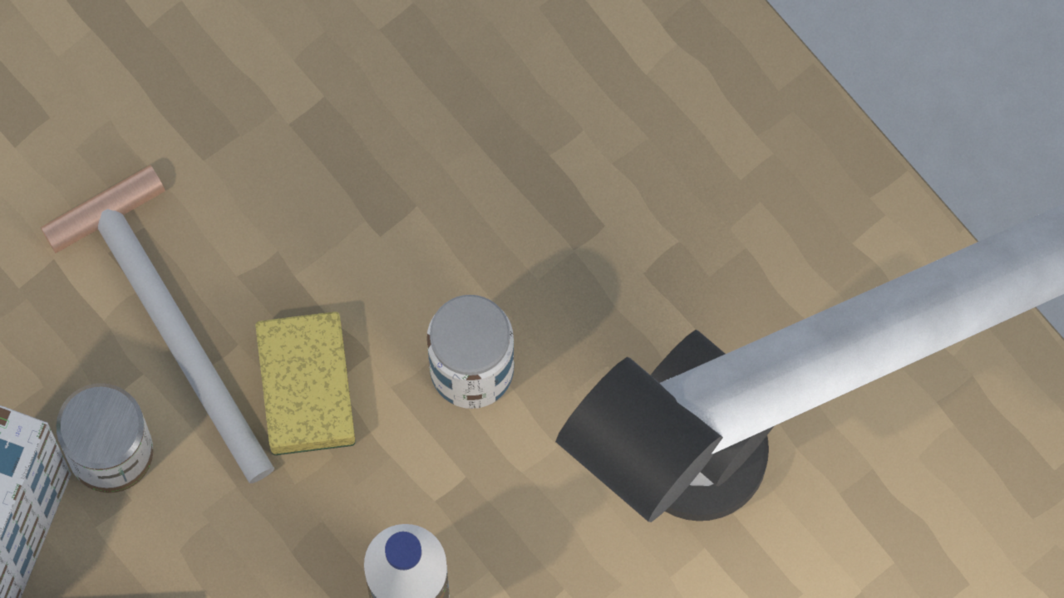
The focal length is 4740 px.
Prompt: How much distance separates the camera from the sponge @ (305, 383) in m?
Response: 4.08

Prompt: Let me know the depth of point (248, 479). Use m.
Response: 4.08

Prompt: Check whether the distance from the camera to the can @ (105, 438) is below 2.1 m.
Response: no

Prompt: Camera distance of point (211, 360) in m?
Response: 4.12

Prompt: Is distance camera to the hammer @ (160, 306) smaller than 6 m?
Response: yes

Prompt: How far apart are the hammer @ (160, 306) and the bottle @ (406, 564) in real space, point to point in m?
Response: 0.39

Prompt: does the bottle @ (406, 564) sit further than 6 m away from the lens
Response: no

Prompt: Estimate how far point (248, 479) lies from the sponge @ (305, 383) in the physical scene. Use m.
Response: 0.10

